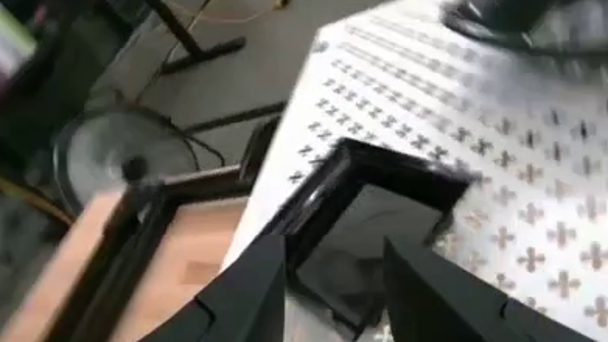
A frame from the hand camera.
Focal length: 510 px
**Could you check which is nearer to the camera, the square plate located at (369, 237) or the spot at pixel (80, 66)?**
square plate located at (369, 237)

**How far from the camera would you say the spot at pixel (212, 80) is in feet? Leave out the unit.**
9.4

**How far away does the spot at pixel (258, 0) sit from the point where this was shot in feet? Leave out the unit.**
10.9

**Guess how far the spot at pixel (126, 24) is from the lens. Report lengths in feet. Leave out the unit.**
12.8

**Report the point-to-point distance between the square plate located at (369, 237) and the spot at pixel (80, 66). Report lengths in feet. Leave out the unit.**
12.3

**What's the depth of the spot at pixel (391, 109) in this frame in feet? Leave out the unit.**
0.7

